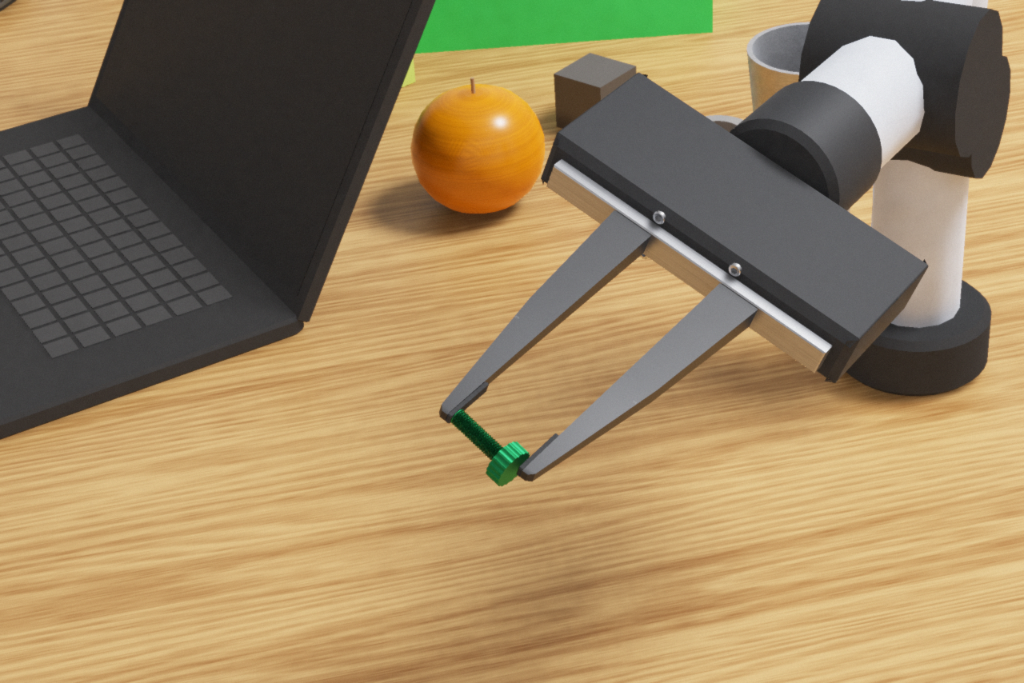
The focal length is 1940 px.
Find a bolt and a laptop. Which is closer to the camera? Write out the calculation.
Bolt: at (498, 455), depth ≈ 61.5 cm
Laptop: at (189, 193), depth ≈ 124.0 cm
Compare the depths: 61.5 < 124.0
Answer: bolt
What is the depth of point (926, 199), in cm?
98.5
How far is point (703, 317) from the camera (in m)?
0.68
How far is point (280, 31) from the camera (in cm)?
117.9
